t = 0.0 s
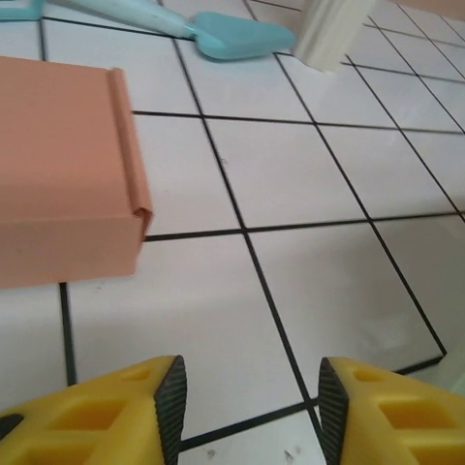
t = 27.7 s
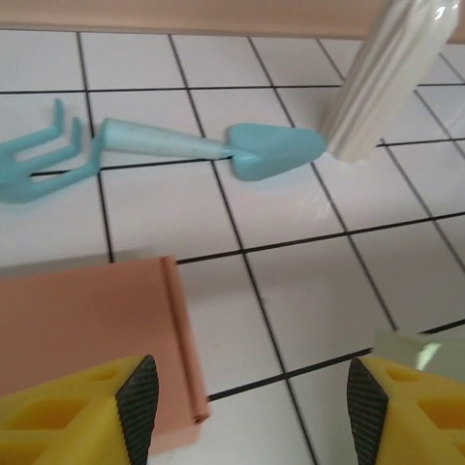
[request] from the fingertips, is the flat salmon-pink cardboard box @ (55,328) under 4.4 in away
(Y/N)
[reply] N.
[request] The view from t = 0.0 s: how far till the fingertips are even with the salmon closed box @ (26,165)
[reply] Around 3.2 in.
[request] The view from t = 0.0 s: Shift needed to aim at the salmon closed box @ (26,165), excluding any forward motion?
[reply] 3.6 in to the left; 1.1 in up.
